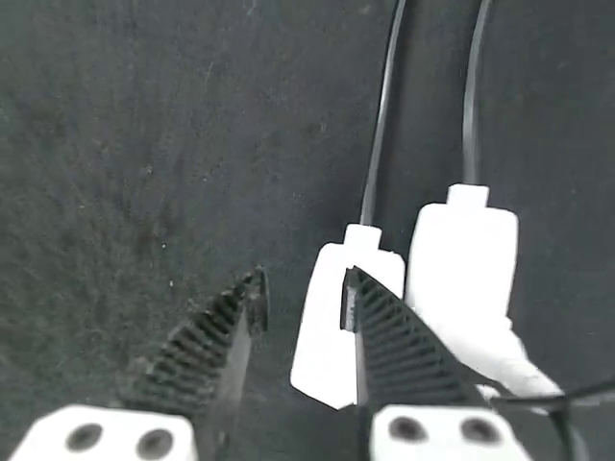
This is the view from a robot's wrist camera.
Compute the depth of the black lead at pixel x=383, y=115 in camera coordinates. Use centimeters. 14.7 cm
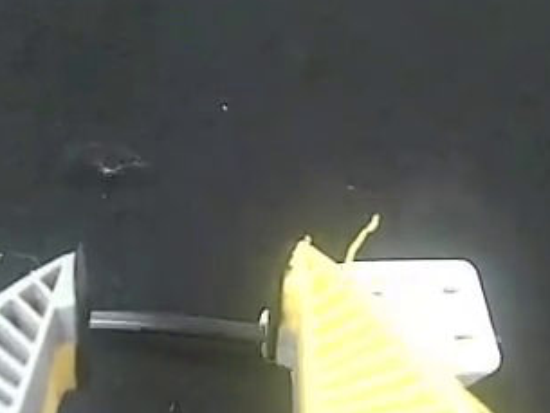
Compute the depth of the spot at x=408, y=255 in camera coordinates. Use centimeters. 23.9 cm
